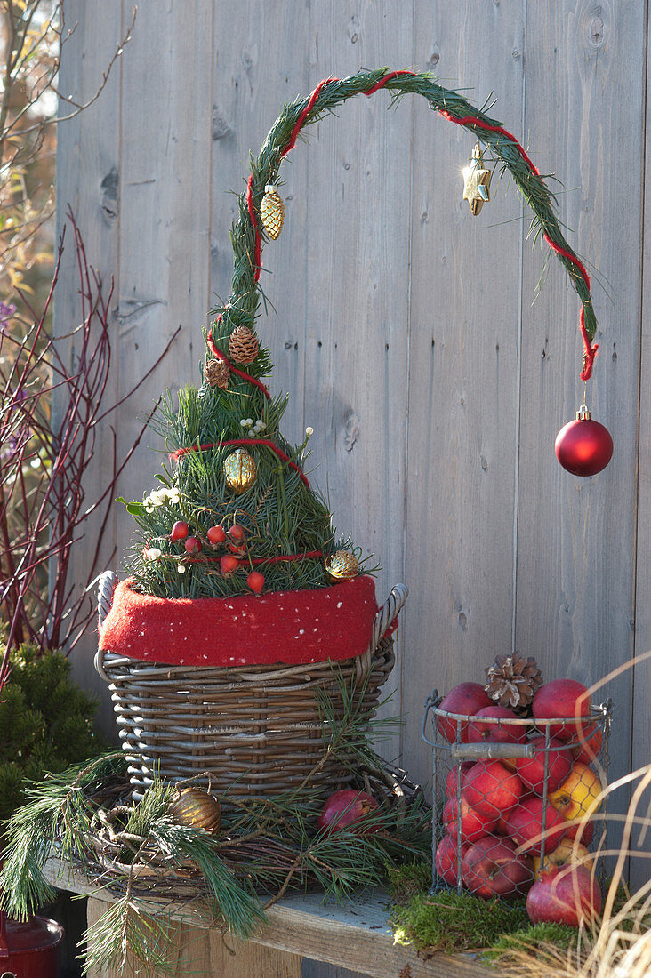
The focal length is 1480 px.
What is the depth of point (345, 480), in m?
1.999
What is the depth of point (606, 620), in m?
1.700
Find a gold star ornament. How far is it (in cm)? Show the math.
Location: (477, 182)
Edge pixels: (476, 216), (478, 143)
Span in the image = √((478 - 476)² + (216 - 143)²) = 73 px
True span ≈ 7.8 cm
Distance from the camera = focal length × true span / span in the image = 1480 × 7.8 / 73 = 158.1 cm
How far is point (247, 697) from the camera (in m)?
1.561
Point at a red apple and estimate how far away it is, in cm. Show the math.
Location: (564, 896)
Edge pixels: (526, 903), (600, 890)
Span in the image = √((600 - 526)² + (903 - 890)²) = 75 px
True span ≈ 7.1 cm
Distance from the camera = focal length × true span / span in the image = 1480 × 7.1 / 75 = 140.1 cm
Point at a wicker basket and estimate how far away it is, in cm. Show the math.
Location: (236, 715)
Edge pixels: (118, 726), (377, 701)
Span in the image = √((377 - 118)² + (726 - 701)²) = 260 px
True span ≈ 27.7 cm
Distance from the camera = focal length × true span / span in the image = 1480 × 27.7 / 260 = 157.7 cm
